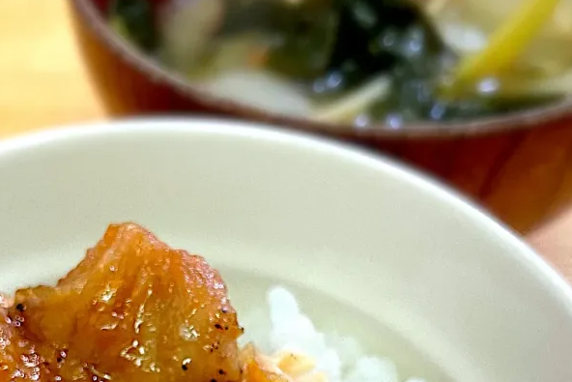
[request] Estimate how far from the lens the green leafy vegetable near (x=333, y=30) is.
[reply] 12.4 inches.
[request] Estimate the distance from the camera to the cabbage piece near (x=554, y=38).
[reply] 12.4 inches.
